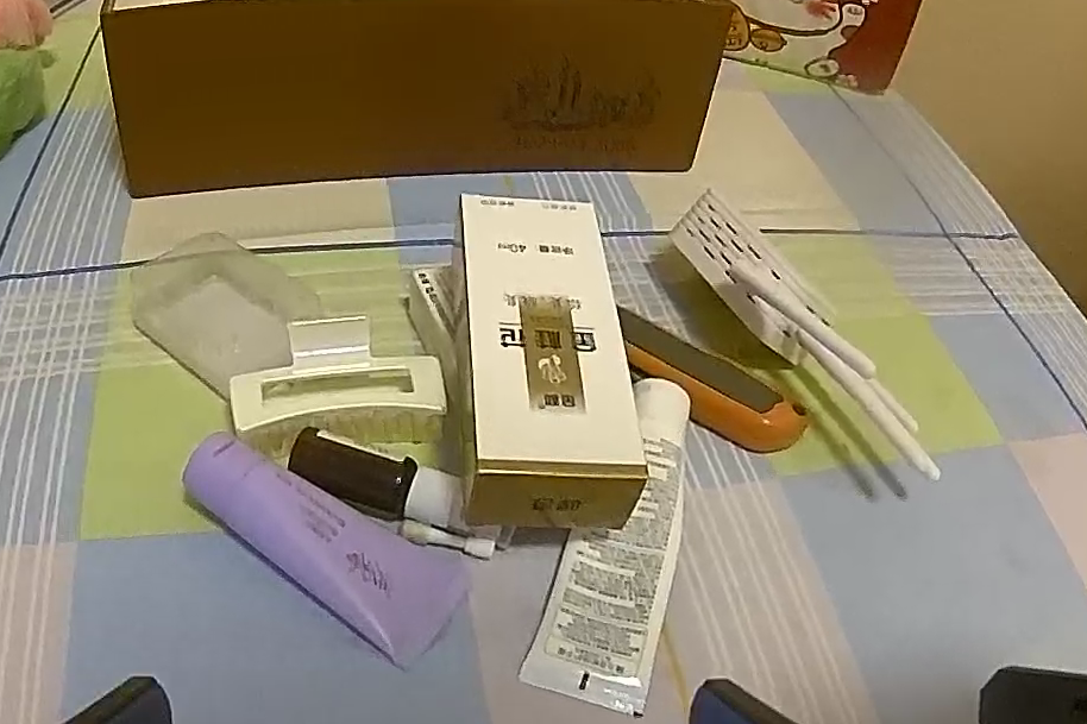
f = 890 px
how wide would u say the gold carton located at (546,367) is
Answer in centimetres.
Approximately 6.1 cm
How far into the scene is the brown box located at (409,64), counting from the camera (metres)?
Approximately 0.427 m
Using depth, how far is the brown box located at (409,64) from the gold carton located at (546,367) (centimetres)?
Approximately 21.7 cm
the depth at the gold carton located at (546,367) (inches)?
Approximately 12.2 in
